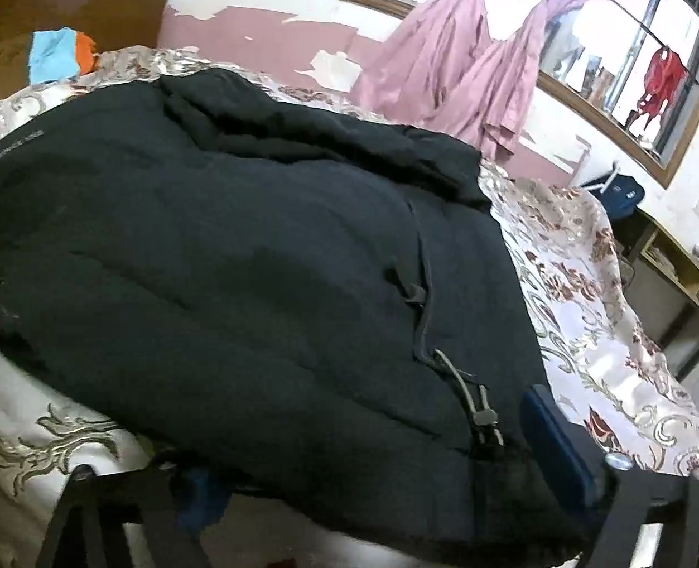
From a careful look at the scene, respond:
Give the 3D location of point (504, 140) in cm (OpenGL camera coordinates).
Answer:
(60.5, 58.6, -120.7)

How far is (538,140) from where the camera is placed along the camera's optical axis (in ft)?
4.040

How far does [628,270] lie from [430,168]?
1091mm

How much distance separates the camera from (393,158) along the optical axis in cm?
34.9

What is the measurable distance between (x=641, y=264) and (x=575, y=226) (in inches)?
16.10

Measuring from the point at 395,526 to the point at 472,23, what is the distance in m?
1.509

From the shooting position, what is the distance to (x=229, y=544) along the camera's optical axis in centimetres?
9.5

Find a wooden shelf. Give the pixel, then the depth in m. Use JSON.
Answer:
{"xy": [678, 277], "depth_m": 1.049}

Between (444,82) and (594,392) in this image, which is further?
(444,82)

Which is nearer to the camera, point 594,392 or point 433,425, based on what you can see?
point 433,425

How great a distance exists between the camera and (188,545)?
4.4 centimetres

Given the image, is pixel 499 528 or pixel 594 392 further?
pixel 594 392

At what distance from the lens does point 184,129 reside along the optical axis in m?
0.328

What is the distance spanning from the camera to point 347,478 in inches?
3.77

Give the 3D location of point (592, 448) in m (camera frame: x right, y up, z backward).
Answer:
(0.062, -0.043, -0.067)

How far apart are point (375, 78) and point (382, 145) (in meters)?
1.100

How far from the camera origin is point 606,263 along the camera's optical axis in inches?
30.59

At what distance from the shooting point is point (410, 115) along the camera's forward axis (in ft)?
4.100
